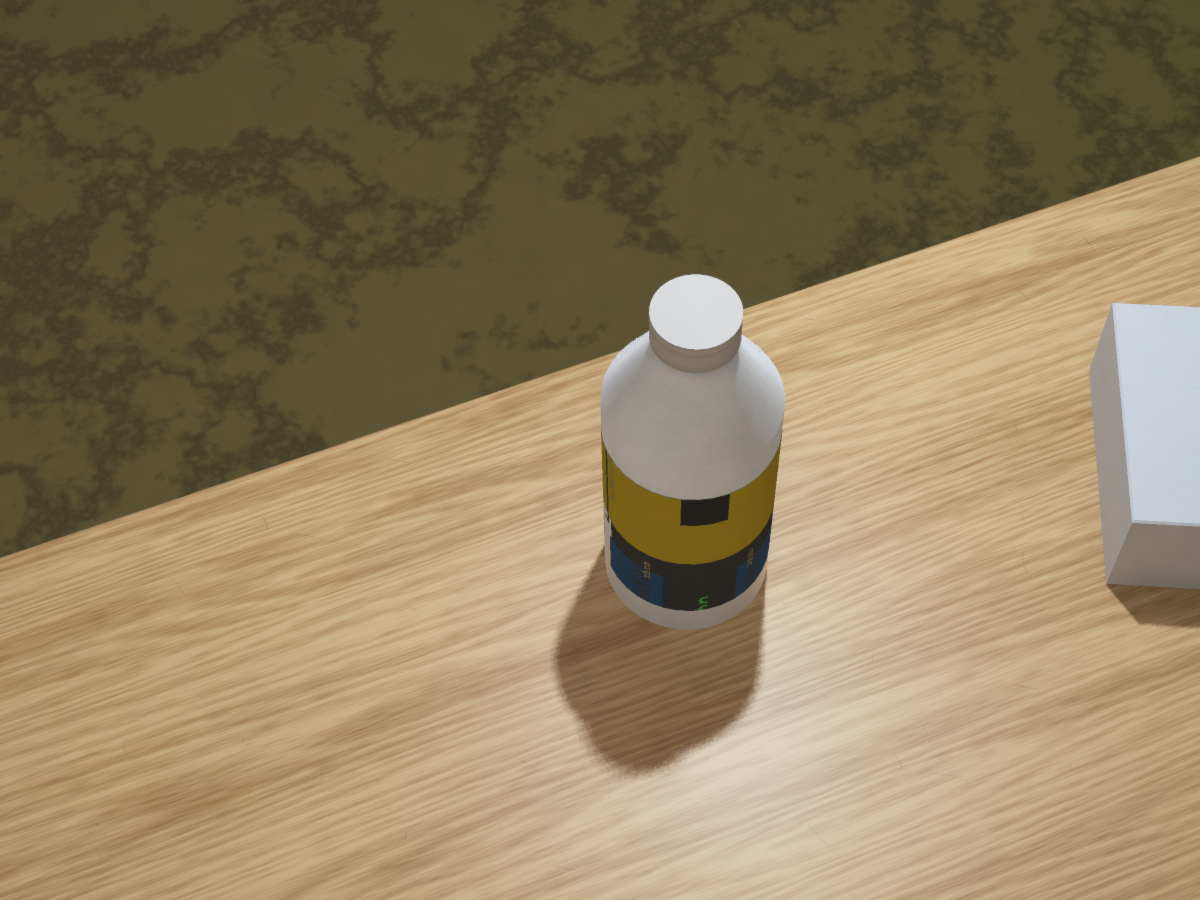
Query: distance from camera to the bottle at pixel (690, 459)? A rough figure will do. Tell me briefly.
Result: Roughly 621 millimetres.
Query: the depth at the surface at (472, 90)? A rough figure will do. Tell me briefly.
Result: 2004 millimetres or so.
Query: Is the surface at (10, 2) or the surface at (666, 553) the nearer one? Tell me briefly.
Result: It's the surface at (666, 553).
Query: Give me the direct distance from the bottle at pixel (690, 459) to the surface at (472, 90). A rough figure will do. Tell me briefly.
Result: Roughly 1446 millimetres in a straight line.
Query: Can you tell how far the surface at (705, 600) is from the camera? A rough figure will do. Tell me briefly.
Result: That's 696 millimetres.
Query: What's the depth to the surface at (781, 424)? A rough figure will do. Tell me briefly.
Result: Close to 637 millimetres.
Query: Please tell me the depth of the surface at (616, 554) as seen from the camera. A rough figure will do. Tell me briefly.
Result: About 696 millimetres from the camera.
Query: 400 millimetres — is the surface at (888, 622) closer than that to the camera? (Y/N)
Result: N
